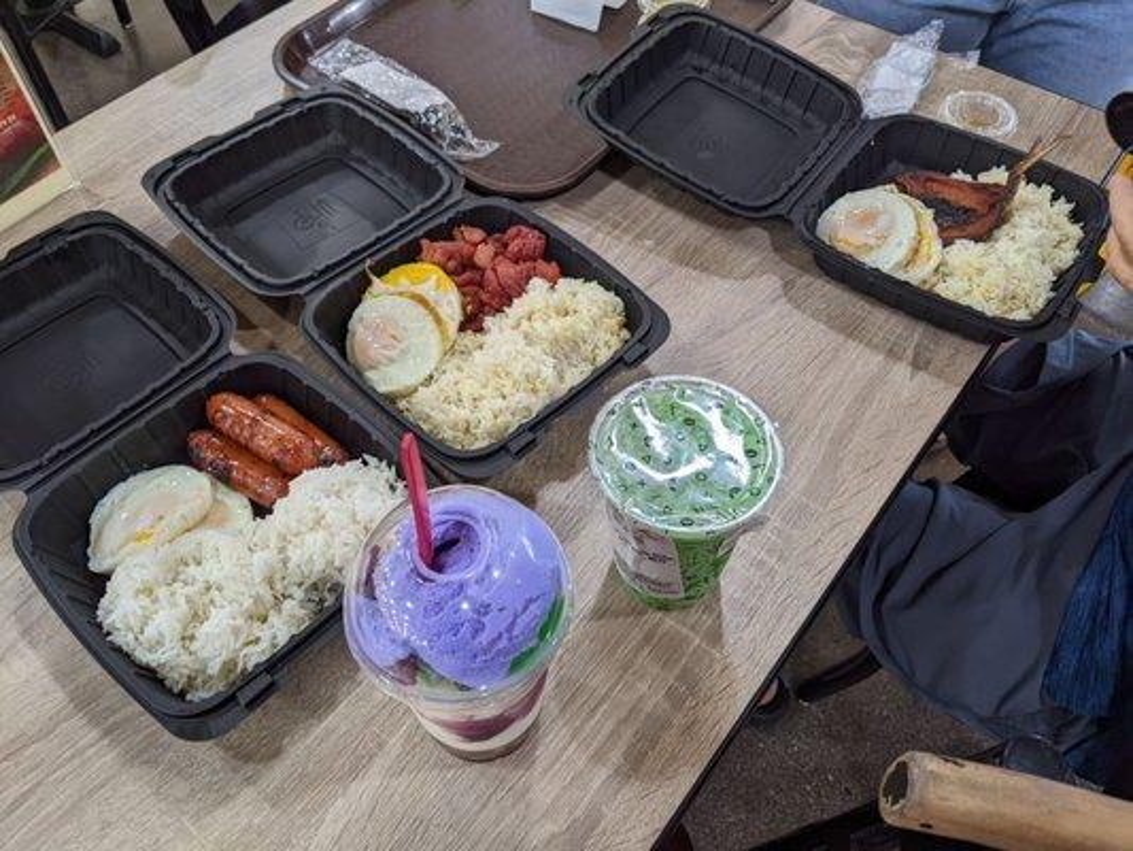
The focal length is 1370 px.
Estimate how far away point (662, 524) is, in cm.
66.8
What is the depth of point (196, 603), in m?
0.703
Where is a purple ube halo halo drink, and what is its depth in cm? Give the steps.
Location: (462, 618)
Edges: (453, 486), (472, 758)
Size in pixels = sqrt((472 - 453)^2 + (758 - 486)^2) = 273 px
Real size: about 12.4 cm
Distance = focal length * real size / size in pixels = 1370 * 12.4 / 273 = 62.2 cm
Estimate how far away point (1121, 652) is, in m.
0.771
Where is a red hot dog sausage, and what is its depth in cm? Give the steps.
Location: (262, 432)
Edges: (209, 401), (317, 464)
Size in pixels = sqrt((317 - 209)^2 + (464 - 401)^2) = 125 px
Real size: about 7.1 cm
Distance = focal length * real size / size in pixels = 1370 * 7.1 / 125 = 77.8 cm
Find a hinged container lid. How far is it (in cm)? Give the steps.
Location: (305, 192)
Edges: (164, 209), (453, 167)
Size in pixels = sqrt((453 - 164)^2 + (209 - 167)^2) = 292 px
Real size: about 19.7 cm
Distance = focal length * real size / size in pixels = 1370 * 19.7 / 292 = 92.4 cm
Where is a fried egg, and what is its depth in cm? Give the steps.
Location: (147, 513)
Edges: (88, 549), (207, 477)
Size in pixels = sqrt((207 - 88)^2 + (549 - 477)^2) = 139 px
Real size: about 7.6 cm
Distance = focal length * real size / size in pixels = 1370 * 7.6 / 139 = 74.9 cm
